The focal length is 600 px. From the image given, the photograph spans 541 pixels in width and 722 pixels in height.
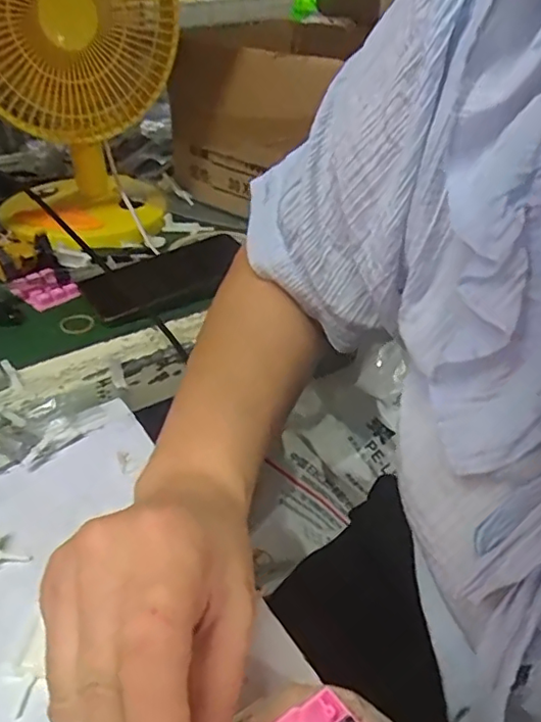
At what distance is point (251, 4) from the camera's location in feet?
4.384

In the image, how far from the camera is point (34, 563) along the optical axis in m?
0.338

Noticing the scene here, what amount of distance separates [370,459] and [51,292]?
20.20 inches

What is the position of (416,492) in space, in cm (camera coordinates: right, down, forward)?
(6.9, 6.3, 28.7)

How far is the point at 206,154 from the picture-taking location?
726 millimetres

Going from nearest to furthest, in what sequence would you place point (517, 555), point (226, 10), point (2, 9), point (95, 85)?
point (517, 555) < point (2, 9) < point (95, 85) < point (226, 10)

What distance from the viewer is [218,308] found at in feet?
1.296

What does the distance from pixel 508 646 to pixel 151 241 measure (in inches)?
21.64

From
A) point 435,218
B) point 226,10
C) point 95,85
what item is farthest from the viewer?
point 226,10

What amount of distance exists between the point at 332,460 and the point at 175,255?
16.30 inches

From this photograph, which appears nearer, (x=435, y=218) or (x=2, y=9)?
(x=435, y=218)

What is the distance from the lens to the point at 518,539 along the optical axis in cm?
21.0

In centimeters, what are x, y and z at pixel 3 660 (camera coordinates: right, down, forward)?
(-13.4, 15.0, 29.2)

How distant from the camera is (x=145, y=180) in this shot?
2.659 ft

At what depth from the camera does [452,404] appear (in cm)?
24.9

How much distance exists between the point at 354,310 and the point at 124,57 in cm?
42.4

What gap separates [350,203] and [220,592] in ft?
0.620

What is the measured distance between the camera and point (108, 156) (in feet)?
2.426

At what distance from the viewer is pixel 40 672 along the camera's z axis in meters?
0.286

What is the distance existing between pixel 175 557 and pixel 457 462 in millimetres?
123

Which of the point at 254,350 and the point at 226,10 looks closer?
the point at 254,350

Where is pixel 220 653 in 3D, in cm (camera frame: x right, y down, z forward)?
(-1.8, 10.3, 20.9)

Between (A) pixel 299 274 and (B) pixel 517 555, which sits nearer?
(B) pixel 517 555
